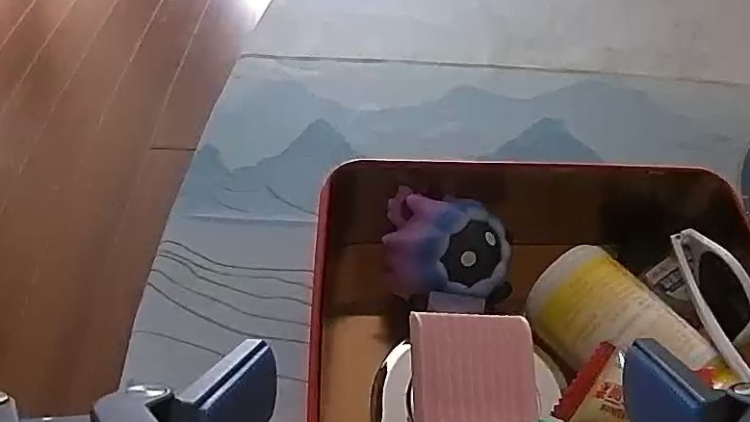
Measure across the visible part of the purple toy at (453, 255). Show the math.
Real size ≈ 5.2 cm
Opposite edges: (382, 241), (509, 266)
Size in pixels = √((509 − 382)² + (266 − 241)²) = 129 px
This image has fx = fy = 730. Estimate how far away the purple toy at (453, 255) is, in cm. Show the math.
Distance = focal length × real size ÷ size in pixels = 730 × 5.2 ÷ 129 = 29.4 cm
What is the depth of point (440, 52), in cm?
47.7
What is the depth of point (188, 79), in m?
1.648
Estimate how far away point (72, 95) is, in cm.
156.4
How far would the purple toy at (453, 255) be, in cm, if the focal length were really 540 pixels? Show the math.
Distance = focal length × real size ÷ size in pixels = 540 × 5.2 ÷ 129 = 21.8 cm
